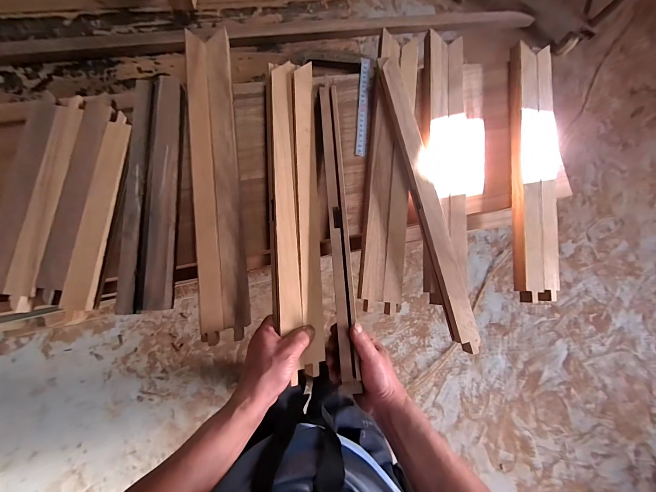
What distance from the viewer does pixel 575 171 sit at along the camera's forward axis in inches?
57.77

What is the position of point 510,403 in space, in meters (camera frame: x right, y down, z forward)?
(0.826, 0.715, 1.297)

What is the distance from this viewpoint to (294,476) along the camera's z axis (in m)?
0.32

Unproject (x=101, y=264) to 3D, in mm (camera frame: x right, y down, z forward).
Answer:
(-324, 26, 410)

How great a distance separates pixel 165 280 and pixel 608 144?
214.5 centimetres

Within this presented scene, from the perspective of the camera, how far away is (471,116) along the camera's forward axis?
55.0 centimetres

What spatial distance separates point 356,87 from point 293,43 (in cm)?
20.6

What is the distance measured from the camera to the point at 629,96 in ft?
5.14

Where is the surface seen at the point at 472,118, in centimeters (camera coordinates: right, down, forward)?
(27.5, -24.3, 54.6)

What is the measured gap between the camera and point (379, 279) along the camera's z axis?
1.485ft

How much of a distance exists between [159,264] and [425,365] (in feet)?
3.99

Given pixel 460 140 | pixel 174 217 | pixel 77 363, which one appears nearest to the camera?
pixel 174 217

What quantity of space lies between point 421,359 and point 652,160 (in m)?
1.81

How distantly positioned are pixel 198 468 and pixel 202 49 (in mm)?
586

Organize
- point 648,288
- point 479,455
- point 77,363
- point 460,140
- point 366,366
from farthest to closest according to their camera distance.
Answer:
point 648,288 → point 479,455 → point 77,363 → point 460,140 → point 366,366

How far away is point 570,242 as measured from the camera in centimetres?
144.6

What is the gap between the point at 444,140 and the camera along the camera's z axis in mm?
513

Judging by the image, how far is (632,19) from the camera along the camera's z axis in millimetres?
1610

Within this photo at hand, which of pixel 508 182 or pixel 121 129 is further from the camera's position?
pixel 508 182

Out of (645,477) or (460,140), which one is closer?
(460,140)

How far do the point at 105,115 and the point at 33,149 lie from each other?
0.10 meters

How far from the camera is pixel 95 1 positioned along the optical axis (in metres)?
0.56

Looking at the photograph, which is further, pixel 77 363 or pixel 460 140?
pixel 77 363
